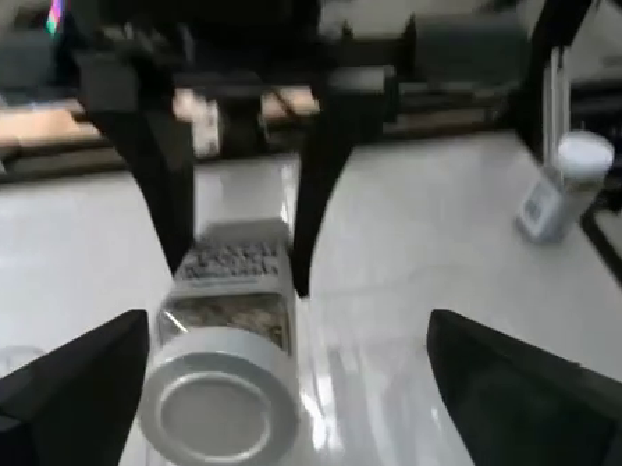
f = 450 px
How far across, left or right, is the white-lidded jar at (x=565, y=188) from the jaws? Measure in cm. Number only. Use signs: + is right. +28.3
What is the forward (approach-axis) distance from the jaw tips to the white-lidded jar at (x=565, y=188)? Measure in cm. Number only. 32.0
